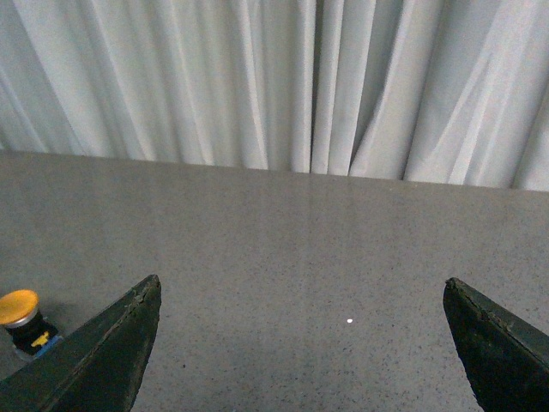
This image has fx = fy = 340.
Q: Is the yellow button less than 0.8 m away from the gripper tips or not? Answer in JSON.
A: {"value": true}
